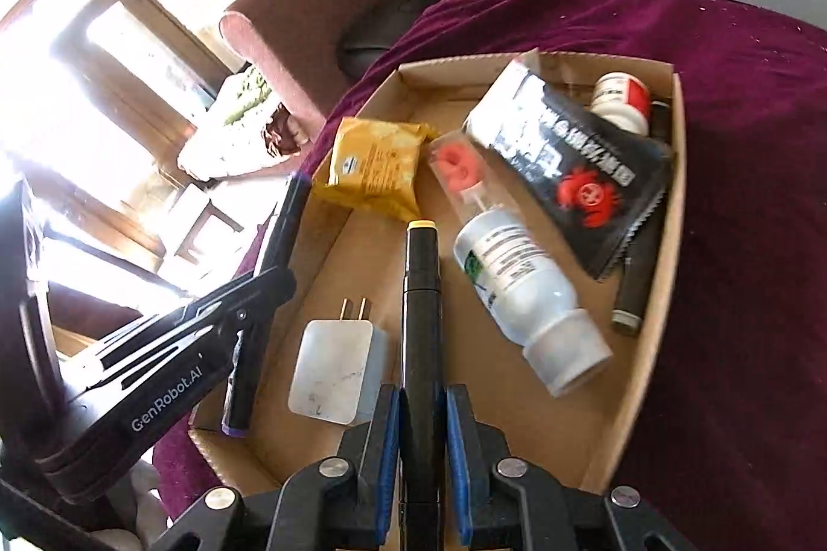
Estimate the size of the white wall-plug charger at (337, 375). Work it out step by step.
Physical span ≈ 5.0 cm
Edges: (327, 422), (351, 318)
Apparent span = √((351 − 327)² + (422 − 318)²) = 107 px
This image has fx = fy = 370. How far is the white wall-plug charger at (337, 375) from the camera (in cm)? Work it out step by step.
Depth = focal length × physical span ÷ apparent span = 370 × 5.0 ÷ 107 = 17.3 cm
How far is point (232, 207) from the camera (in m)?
2.009
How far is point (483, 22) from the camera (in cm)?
27.6
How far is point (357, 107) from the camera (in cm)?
30.7
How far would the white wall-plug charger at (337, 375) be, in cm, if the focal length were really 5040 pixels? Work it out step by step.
Depth = focal length × physical span ÷ apparent span = 5040 × 5.0 ÷ 107 = 235.5 cm
